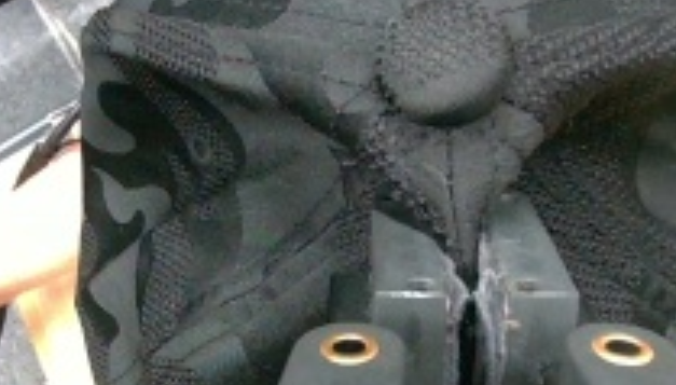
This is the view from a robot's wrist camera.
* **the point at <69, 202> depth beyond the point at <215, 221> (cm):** 27
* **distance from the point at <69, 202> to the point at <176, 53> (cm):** 31
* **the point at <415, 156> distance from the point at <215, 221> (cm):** 5
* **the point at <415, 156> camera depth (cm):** 11
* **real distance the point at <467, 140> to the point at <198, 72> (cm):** 5
